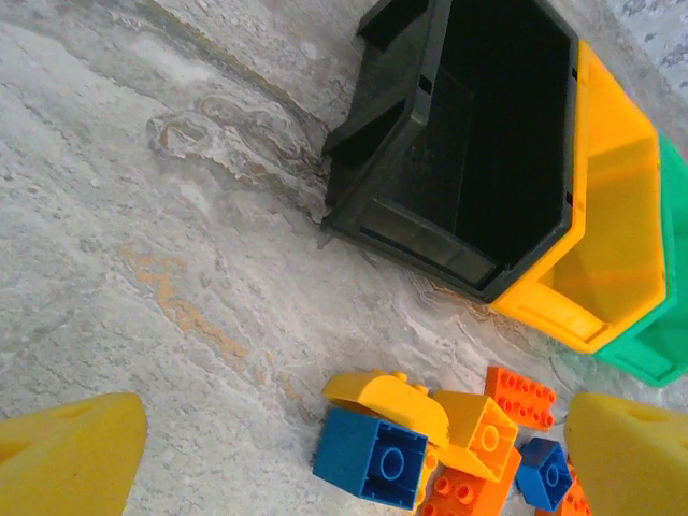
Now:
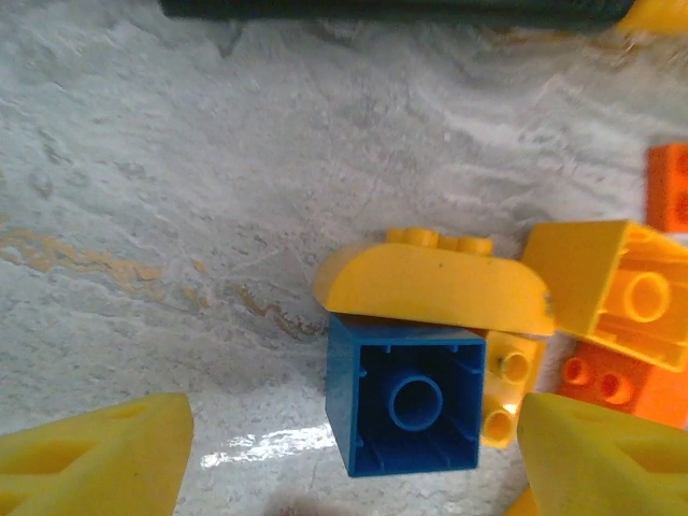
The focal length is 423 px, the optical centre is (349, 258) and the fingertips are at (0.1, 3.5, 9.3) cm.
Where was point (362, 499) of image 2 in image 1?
out of view
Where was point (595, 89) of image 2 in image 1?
[470, 328]
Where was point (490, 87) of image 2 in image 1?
[429, 310]
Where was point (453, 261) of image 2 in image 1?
[414, 393]
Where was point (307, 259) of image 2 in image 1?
[325, 373]
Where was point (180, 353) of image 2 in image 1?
[238, 409]
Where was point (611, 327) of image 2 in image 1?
[475, 449]
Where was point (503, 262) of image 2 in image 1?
[433, 402]
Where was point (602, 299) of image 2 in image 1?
[474, 432]
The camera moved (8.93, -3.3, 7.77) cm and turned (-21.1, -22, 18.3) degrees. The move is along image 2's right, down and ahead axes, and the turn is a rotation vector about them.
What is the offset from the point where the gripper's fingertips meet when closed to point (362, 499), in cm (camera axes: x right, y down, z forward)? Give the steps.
In image 1: out of view, so can't triangulate
Depth by eye ~ 14.0 cm
Right of the camera = (x - centre x) * depth / focal length = (362 - 349) * 14.0 / 423 = 0.4 cm
Down from the camera = (y - centre y) * depth / focal length = (499 - 258) * 14.0 / 423 = 8.0 cm
Offset = (right, down, depth) - fingertips = (0.4, 8.0, 14.0) - (0.1, 3.5, 9.3) = (0.3, 4.5, 4.7) cm
Is that point where the fingertips would close? no
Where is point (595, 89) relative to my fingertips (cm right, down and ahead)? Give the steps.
In image 1: (470, 328)
Lens distortion: small
Corrected for the turn = (470, 328) rotated by (21.1, 22, -18.3) degrees = (678, 85)
Parallax in x = 678 - 595 = 83 px
Pixels from centre = 678 - 349 = 329 px
Depth = (focal length * move right - pixels from centre * move ahead) / parallax = (423 * 8.93 - 329 * 7.77) / 83 = (3777.39 - 2556.33) / 83 = 1221.06 / 83 = 14.7 cm
Right of the camera ~ 8.7 cm
Down from the camera ~ -5.9 cm
Offset = (right, down, depth) - fingertips = (8.7, -5.9, 14.7) - (0.1, 3.5, 9.3) = (8.6, -9.4, 5.4) cm
Is that point where the fingertips would close? no
